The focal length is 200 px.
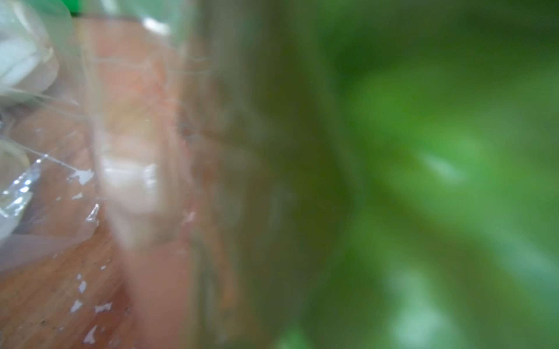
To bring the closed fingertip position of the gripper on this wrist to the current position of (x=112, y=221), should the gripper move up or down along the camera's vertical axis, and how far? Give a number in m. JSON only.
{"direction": "up", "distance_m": 0.020}

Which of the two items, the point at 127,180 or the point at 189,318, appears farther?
the point at 127,180

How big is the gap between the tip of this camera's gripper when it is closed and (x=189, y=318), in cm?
5.3

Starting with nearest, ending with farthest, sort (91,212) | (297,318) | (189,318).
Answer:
(297,318)
(189,318)
(91,212)

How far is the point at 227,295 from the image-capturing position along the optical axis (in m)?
0.105

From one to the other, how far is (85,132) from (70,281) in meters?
0.099

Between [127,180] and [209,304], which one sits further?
[127,180]

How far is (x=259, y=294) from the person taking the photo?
10.5 cm

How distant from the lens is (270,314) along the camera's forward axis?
0.068 metres

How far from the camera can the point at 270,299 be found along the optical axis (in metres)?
0.074

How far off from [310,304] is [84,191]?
0.504ft

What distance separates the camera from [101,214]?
0.395ft

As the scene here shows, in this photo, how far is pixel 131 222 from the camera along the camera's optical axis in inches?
4.70

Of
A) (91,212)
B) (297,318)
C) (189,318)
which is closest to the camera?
(297,318)

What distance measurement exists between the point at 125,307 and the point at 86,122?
0.132m

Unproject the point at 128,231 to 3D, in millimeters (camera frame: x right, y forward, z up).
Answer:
(-93, 117, -35)

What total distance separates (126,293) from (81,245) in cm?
4.0

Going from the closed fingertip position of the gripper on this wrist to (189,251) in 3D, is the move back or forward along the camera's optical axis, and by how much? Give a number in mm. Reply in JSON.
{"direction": "forward", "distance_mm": 20}

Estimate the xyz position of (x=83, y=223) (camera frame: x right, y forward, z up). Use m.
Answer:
(-0.120, 0.117, -0.031)

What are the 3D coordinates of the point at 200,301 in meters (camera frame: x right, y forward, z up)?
(-0.044, 0.104, -0.066)

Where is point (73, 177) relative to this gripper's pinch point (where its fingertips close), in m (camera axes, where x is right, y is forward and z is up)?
(-0.139, 0.034, 0.045)

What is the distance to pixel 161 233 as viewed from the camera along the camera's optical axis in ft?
0.388

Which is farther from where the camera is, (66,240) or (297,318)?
(66,240)

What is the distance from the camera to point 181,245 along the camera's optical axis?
0.116 meters

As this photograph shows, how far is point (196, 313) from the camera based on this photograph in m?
0.101

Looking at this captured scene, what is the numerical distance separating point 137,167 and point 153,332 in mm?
94
